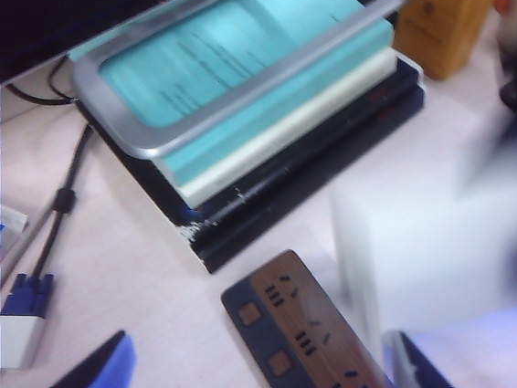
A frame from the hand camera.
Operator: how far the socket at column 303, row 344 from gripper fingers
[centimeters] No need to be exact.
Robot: About 23 centimeters.
